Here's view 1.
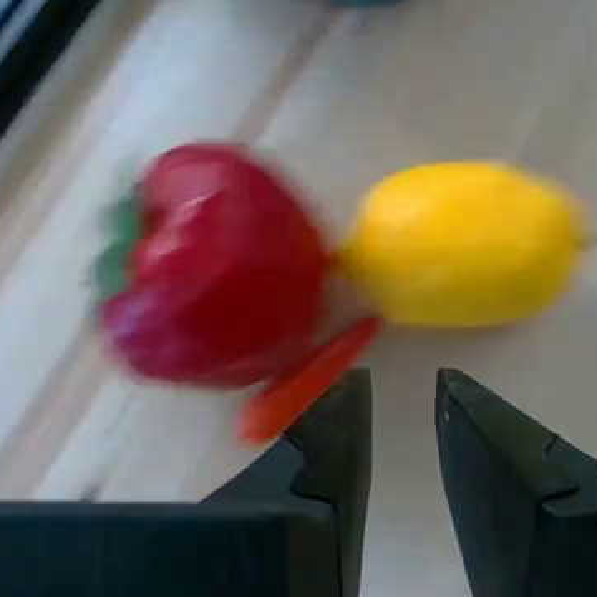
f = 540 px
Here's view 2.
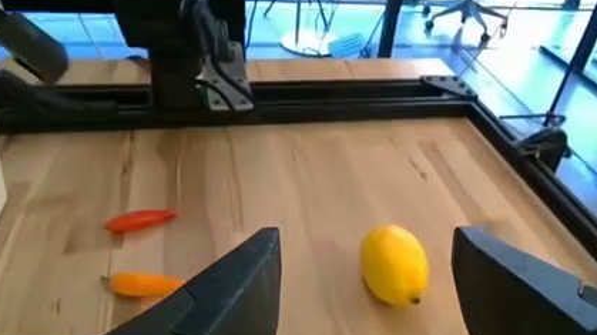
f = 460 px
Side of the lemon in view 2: right.
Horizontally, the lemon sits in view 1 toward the right.
